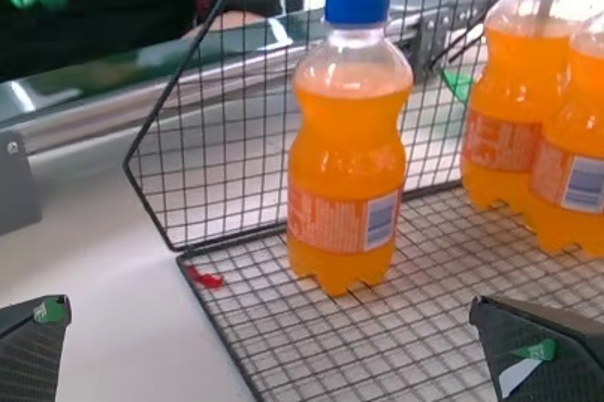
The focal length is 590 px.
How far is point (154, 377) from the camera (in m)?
0.296
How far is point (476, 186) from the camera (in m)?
0.400
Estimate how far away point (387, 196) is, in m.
0.306
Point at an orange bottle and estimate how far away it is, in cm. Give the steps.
Pixel: (347, 147)
Edge pixels: (297, 135), (403, 142)
Apparent size = sqrt((403 - 297)**2 + (142 - 135)**2) = 106 px
Physical size ~ 5.4 cm
Distance = focal length * physical size / apparent size = 590 * 5.4 / 106 = 30.1 cm
